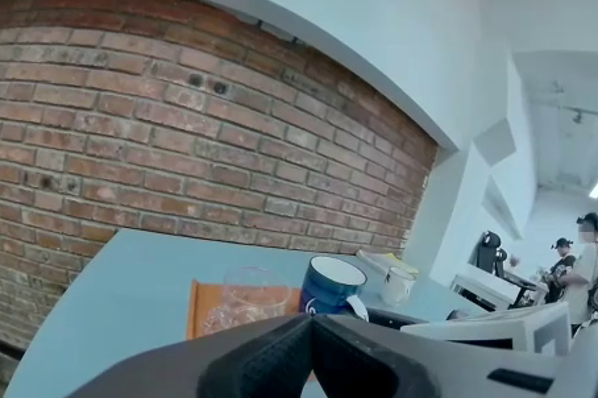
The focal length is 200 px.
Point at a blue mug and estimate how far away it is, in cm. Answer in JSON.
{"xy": [333, 284], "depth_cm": 21.1}
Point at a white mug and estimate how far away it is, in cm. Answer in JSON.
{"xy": [398, 285], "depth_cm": 48.0}
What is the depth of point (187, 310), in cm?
28.8
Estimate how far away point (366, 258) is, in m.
0.822
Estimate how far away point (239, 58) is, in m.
0.458
